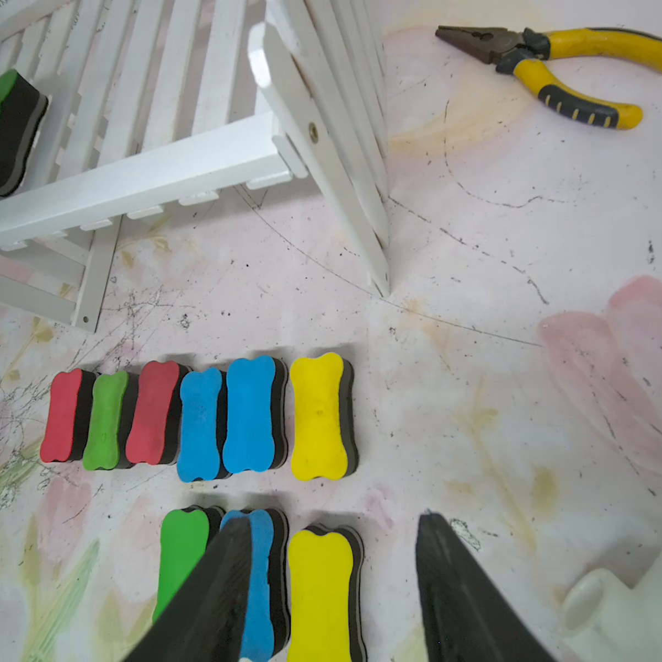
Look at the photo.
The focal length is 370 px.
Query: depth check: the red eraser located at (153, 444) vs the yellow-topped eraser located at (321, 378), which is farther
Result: the red eraser
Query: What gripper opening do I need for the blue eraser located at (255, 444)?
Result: 3.8 centimetres
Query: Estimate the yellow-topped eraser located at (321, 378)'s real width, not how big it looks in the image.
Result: 3.6 centimetres
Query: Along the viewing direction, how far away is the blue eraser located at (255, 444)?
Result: 23.9 centimetres
